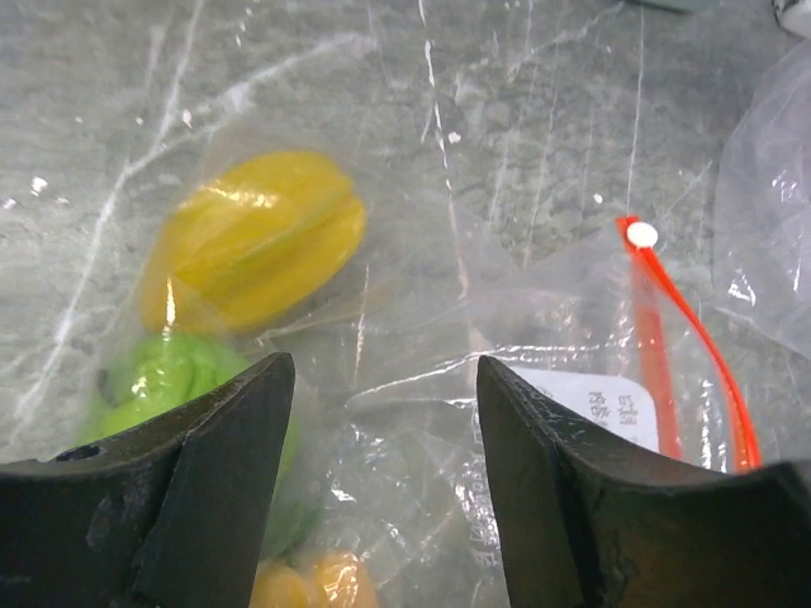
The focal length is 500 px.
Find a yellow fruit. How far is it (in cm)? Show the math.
Location: (266, 233)
Endpoints: (206, 185), (285, 311)
Size in pixels = √((285 − 206)² + (311 − 185)²) = 149 px
Physical size ≈ 5.7 cm
Distance = focal length × physical size ÷ size in pixels = 500 × 5.7 ÷ 149 = 19.1 cm
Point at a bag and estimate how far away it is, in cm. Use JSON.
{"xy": [762, 246], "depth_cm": 40.3}
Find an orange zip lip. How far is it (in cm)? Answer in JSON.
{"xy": [741, 433], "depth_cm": 34.2}
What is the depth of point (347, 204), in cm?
20.4
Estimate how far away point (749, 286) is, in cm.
38.4
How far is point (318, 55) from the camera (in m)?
0.26
